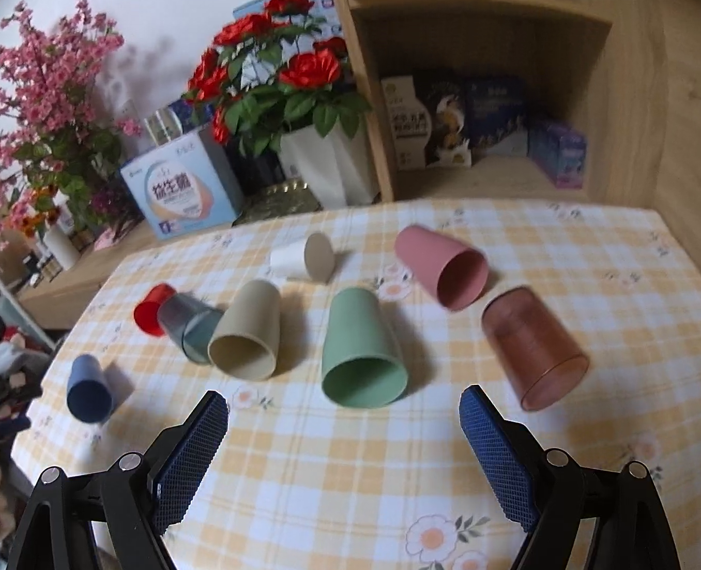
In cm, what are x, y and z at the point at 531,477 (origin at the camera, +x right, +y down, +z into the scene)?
(4.6, 4.6, 6.0)

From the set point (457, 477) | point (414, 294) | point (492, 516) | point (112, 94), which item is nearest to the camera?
point (492, 516)

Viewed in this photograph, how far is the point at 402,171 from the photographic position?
0.692m

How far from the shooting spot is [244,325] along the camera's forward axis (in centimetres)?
29.5

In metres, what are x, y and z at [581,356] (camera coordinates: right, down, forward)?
(0.176, 0.049, 0.192)

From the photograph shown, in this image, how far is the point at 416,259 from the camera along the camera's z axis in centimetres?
34.1

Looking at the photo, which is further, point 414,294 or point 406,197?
point 406,197

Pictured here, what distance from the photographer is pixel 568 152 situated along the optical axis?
48.2 cm

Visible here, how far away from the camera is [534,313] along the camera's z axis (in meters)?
0.234

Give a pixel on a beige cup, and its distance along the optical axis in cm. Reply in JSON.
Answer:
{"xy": [248, 332], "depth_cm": 28.6}

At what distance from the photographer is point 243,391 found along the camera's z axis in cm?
31.5

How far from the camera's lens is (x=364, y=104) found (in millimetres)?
405

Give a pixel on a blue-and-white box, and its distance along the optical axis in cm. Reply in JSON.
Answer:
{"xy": [181, 195], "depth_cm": 67.0}

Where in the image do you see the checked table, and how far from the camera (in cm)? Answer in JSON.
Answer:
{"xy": [346, 485], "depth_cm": 22.3}

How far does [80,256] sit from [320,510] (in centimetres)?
139.7

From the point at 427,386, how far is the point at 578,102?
628 mm

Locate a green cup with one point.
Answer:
(364,358)

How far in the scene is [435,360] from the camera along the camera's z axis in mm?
297

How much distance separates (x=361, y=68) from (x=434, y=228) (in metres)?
0.263

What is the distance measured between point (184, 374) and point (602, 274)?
1.811 ft

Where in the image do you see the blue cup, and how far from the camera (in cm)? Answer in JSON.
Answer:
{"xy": [89, 389], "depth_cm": 33.9}

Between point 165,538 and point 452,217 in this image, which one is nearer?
point 165,538
